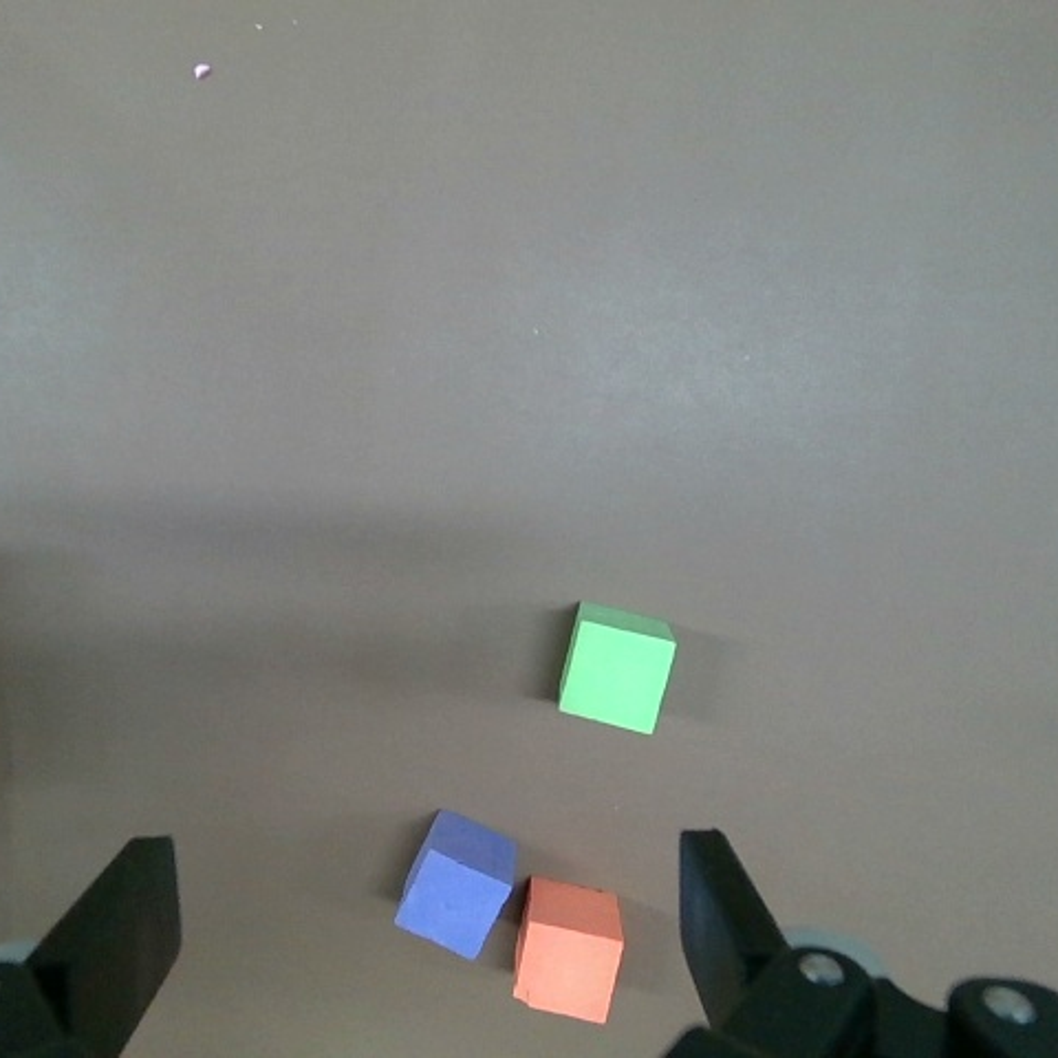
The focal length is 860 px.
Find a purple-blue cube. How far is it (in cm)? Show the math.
Position in the image: (466, 865)
Edge pixels: (432, 940), (486, 826)
Size in pixels = sqrt((486 - 432)^2 + (940 - 826)^2) = 126 px
Physical size ≈ 8.0 cm
Distance = focal length * physical size / size in pixels = 860 * 8.0 / 126 = 54.6 cm
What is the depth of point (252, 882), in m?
0.612
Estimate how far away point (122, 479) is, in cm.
57.8
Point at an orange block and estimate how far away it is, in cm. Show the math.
Position in the image: (574, 942)
Edge pixels: (518, 939), (620, 960)
Size in pixels = sqrt((620 - 518)^2 + (960 - 939)^2) = 104 px
Physical size ≈ 6.7 cm
Distance = focal length * physical size / size in pixels = 860 * 6.7 / 104 = 55.4 cm
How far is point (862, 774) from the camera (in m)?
0.580
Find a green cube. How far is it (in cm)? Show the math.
Position in the image: (622, 651)
Edge pixels: (604, 721), (631, 614)
Size in pixels = sqrt((631 - 604)^2 + (721 - 614)^2) = 110 px
Physical size ≈ 6.9 cm
Distance = focal length * physical size / size in pixels = 860 * 6.9 / 110 = 53.9 cm
